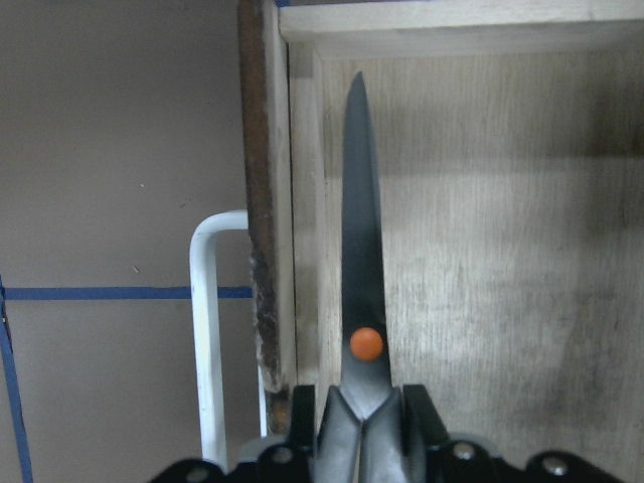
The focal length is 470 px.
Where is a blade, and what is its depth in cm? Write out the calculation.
Position in the image: (365, 386)
Opposite edges: (347, 98), (367, 417)
Size in the image = √((367 - 347)² + (417 - 98)²) = 320 px
Actual size ≈ 10.3 cm
Depth = focal length × actual size / size in the image = 470 × 10.3 / 320 = 15.1 cm
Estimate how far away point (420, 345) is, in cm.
23.4
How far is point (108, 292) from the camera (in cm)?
36.8
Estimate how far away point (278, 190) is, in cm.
17.0
